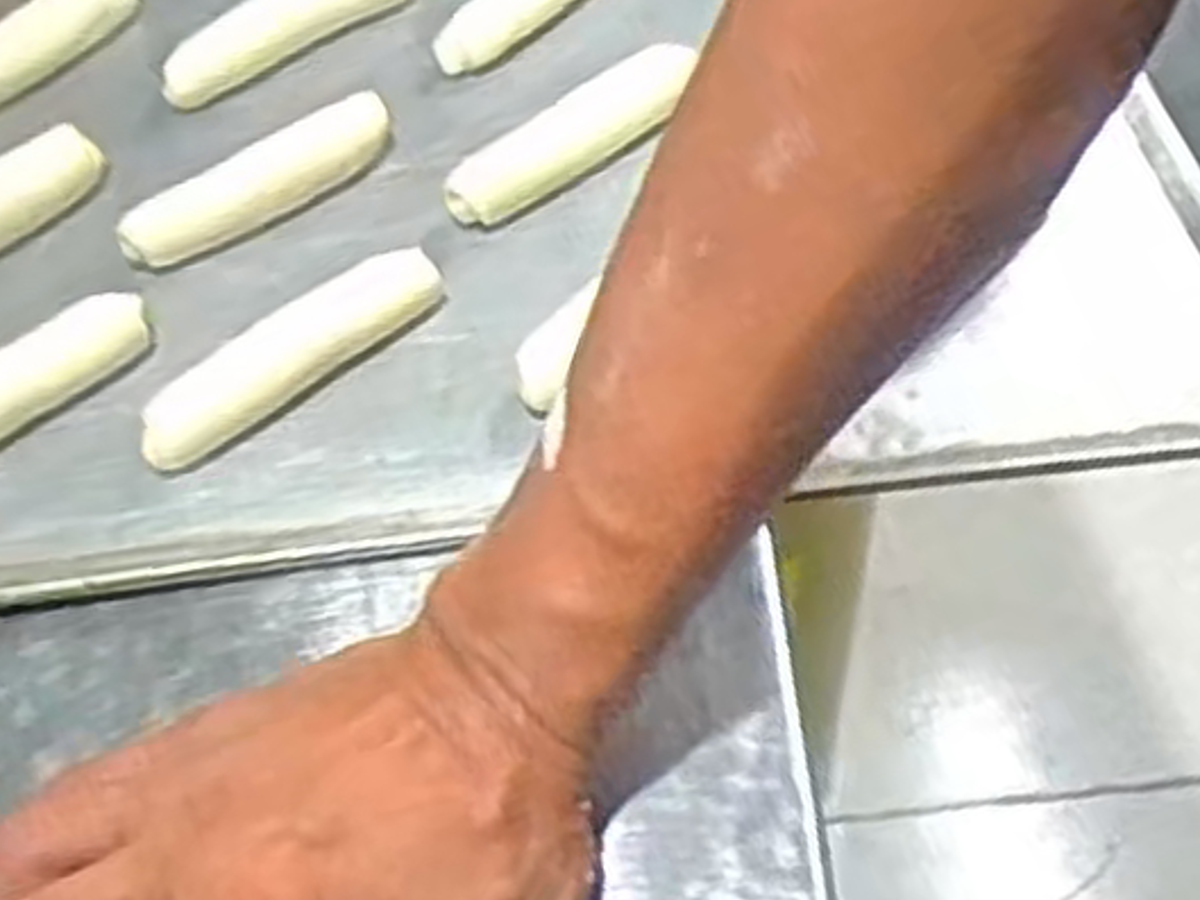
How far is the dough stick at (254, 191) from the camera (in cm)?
53.8
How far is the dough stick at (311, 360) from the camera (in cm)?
49.6
